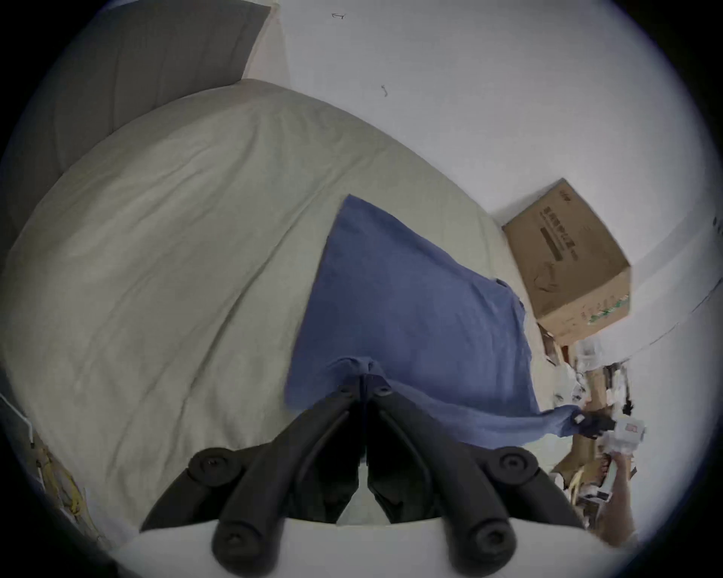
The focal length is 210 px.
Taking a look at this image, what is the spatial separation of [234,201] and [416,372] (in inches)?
13.86

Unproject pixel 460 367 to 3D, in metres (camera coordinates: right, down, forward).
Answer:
(0.164, 0.129, 0.318)

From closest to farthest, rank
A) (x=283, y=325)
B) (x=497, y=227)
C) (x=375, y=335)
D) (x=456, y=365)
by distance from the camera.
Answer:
(x=283, y=325) < (x=375, y=335) < (x=456, y=365) < (x=497, y=227)

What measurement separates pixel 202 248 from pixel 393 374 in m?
0.279

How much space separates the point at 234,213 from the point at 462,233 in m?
0.600

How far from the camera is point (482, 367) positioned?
34.6cm

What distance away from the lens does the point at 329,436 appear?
0.063 meters

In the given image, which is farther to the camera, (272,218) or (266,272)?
(272,218)

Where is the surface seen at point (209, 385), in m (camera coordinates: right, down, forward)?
(-0.143, 0.090, 0.155)

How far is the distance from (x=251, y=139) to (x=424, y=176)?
581 millimetres

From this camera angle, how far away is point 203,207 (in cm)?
22.6

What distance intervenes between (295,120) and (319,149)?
0.172m

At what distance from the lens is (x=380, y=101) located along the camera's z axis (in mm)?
632

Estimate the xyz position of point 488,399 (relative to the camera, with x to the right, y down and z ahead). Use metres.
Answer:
(0.235, 0.205, 0.320)

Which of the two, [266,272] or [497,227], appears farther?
[497,227]

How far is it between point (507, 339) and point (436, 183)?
1.967 feet

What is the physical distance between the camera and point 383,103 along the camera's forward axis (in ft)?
2.097

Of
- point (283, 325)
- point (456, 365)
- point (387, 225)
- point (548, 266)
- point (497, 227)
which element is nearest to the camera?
point (283, 325)

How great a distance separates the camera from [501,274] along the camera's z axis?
2.095 feet

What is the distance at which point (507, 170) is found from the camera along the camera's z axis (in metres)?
0.756

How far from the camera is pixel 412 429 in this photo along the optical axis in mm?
63

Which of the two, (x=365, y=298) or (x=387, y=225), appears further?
(x=387, y=225)

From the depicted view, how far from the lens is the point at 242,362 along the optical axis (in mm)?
182
